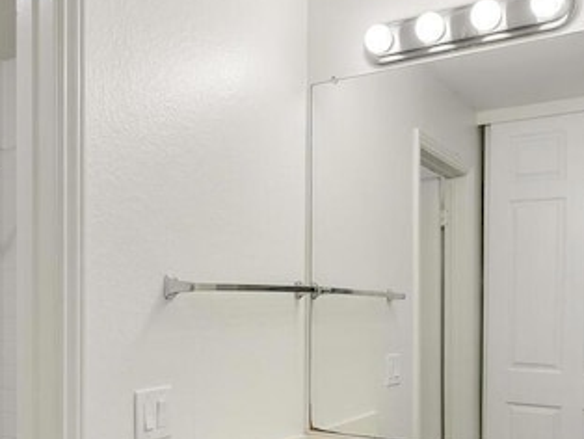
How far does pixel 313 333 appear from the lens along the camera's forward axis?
2128 mm

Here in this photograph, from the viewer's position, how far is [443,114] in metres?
2.01

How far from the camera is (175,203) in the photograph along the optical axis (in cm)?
164

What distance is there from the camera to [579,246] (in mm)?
1751

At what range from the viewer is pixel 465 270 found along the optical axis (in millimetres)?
1936

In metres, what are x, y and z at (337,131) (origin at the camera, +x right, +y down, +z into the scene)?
(0.14, -0.27, 2.17)

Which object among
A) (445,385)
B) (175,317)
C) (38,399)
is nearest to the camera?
(38,399)

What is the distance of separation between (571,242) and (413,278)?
458 mm

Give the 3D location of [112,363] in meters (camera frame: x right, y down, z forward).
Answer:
(-0.39, 0.31, 1.42)

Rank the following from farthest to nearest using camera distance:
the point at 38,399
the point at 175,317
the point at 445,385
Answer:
the point at 445,385, the point at 175,317, the point at 38,399

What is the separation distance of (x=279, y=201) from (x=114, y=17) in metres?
0.75

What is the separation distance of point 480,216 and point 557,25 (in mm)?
531

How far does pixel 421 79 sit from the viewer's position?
2044 mm

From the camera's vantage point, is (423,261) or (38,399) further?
(423,261)

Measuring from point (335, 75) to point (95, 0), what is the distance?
0.91 metres

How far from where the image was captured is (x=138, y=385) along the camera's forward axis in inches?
58.4

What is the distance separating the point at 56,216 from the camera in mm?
1357

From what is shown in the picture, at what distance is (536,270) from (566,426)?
419mm

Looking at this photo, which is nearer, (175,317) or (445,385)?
(175,317)

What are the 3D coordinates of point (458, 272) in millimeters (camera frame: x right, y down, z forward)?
(482, 158, 1946)

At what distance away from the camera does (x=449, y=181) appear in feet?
6.49

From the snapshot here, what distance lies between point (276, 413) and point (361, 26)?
1223 millimetres

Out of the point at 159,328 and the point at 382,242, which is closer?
the point at 159,328
